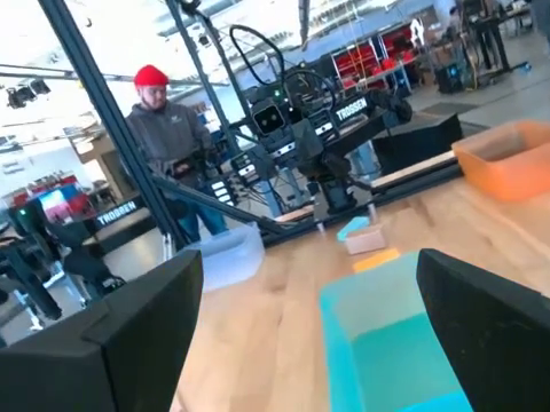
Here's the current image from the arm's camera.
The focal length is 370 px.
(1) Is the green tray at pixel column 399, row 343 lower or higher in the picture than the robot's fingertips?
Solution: Lower.
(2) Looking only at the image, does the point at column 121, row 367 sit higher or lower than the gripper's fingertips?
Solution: Lower.
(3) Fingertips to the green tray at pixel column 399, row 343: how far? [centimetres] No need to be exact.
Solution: 31 centimetres.
